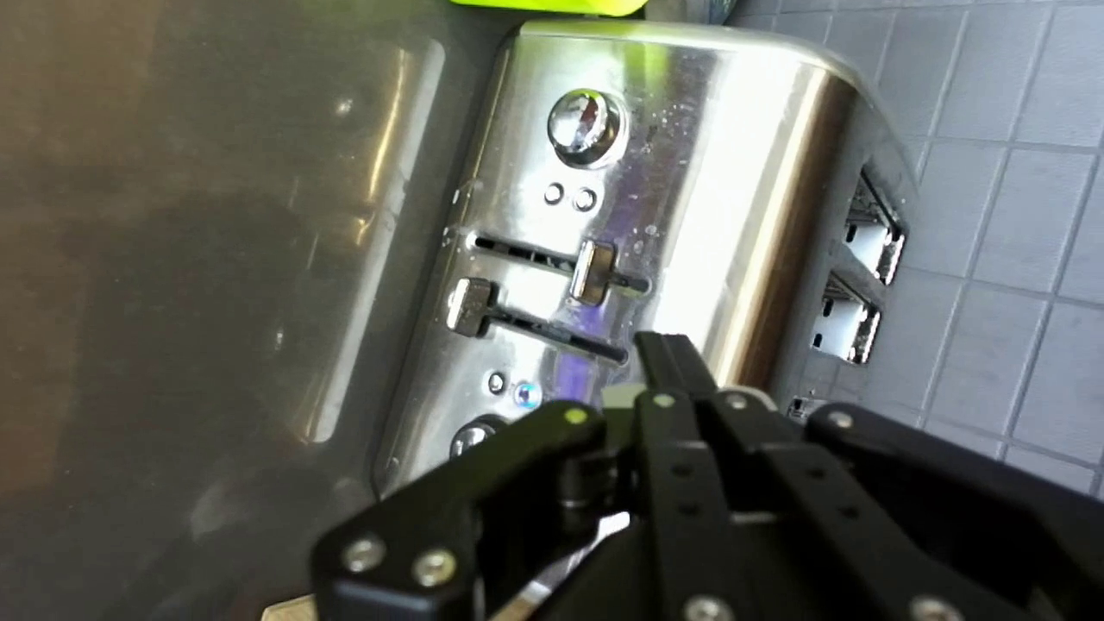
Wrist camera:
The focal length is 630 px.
In terms of width, is the round knob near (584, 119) larger than 1 cm? Answer yes or no.
Answer:
yes
Against the small blue light, is the round knob down or up in the picture?
Answer:
up
